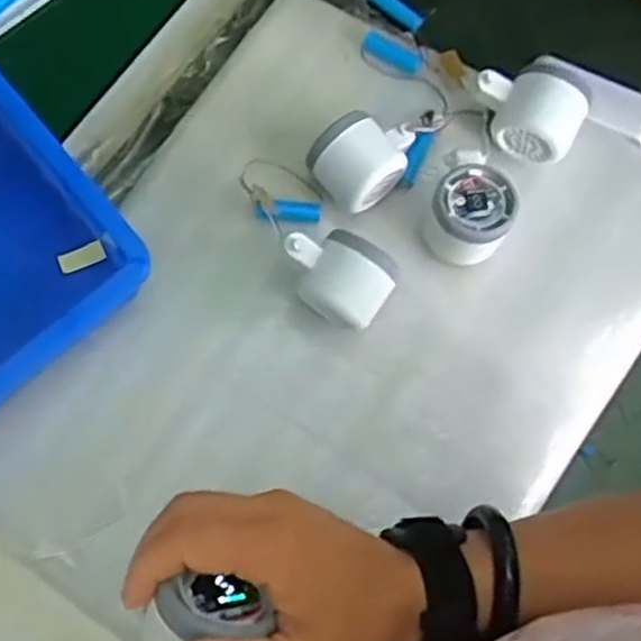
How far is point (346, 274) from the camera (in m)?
0.550
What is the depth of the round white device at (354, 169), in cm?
60.4
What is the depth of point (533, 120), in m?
0.582
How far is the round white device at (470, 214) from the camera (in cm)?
58.7
